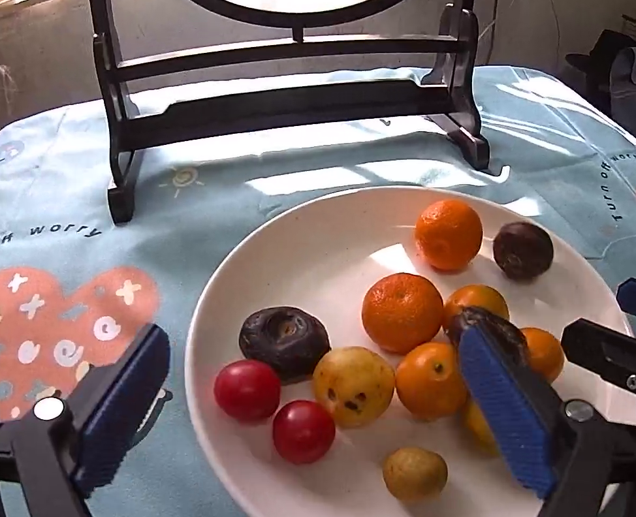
[INFO] the point at column 443, row 430 depth value: 0.187 m
[INFO] farther object (the point at column 409, row 250 | the point at column 172, row 405): the point at column 409, row 250
[INFO] sensor-to-point at column 337, row 187 distance: 0.330 m
[INFO] camera range to the point at column 305, row 261: 0.262 m
[INFO] the point at column 309, row 86 z-depth: 0.356 m
